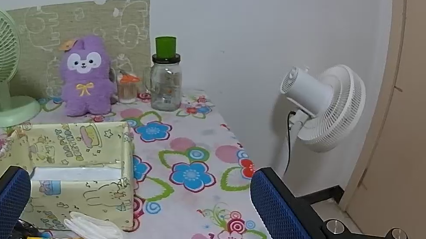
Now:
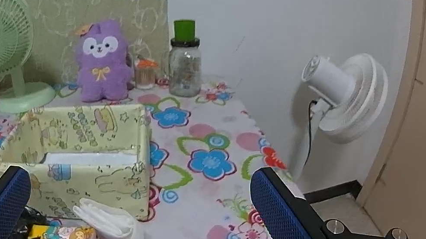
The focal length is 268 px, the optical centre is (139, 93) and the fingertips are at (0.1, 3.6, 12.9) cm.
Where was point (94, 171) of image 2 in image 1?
[82, 187]
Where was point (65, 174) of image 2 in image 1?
[55, 189]
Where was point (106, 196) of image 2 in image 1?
[93, 209]
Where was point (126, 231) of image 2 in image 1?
out of view
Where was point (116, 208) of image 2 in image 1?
[103, 220]
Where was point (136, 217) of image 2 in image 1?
[122, 227]
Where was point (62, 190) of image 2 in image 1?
[52, 204]
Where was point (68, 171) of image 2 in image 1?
[58, 187]
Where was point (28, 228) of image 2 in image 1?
out of view
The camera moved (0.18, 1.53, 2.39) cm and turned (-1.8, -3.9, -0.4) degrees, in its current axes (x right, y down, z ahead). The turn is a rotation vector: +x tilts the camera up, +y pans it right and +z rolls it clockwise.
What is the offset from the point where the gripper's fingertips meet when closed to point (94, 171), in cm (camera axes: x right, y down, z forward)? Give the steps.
Same point in image 1: (82, 187)
Lens distortion: small
Without the rotation = (82, 187) rotated by (1.8, 3.9, 0.4) degrees = (101, 176)
Shift in x = 101 - 94 = 7 px, too small to triangulate
Depth ≈ 28.0 cm
Right of the camera ≈ -5.0 cm
Down from the camera ≈ 8.6 cm
Offset = (right, down, depth) - fingertips = (-5.0, 8.6, 28.0) - (0.1, 3.6, 12.9) = (-5.1, 5.0, 15.1) cm
Would the fingertips close on that exact spot? no
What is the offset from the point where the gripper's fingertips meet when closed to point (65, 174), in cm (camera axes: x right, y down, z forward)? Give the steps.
Same point in image 1: (55, 189)
Lens distortion: too large to triangulate
Depth ≈ 28.2 cm
Right of the camera ≈ -8.3 cm
Down from the camera ≈ 9.1 cm
Offset = (right, down, depth) - fingertips = (-8.3, 9.1, 28.2) - (0.1, 3.6, 12.9) = (-8.4, 5.5, 15.3) cm
Would the fingertips close on that exact spot? no
